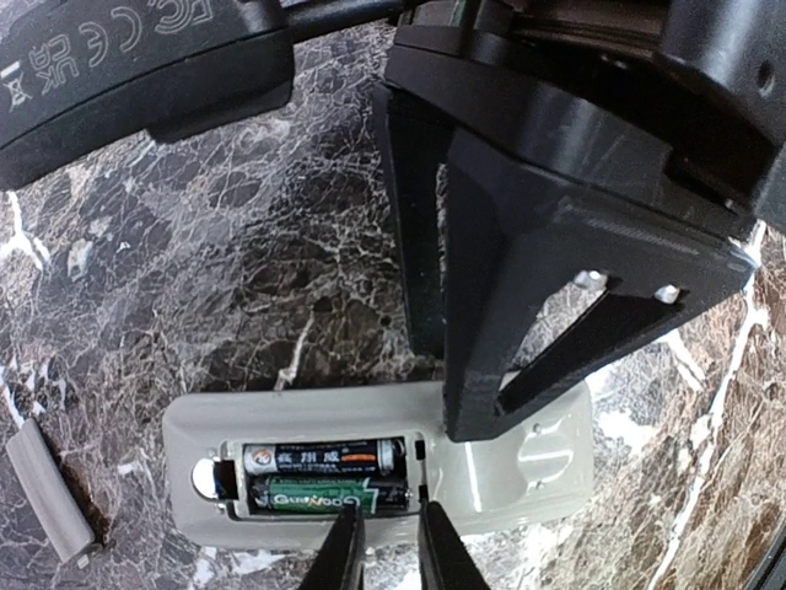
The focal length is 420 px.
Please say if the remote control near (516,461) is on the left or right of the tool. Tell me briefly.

Right, judging by the image.

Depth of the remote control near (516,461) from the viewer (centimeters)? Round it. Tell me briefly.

11cm or so.

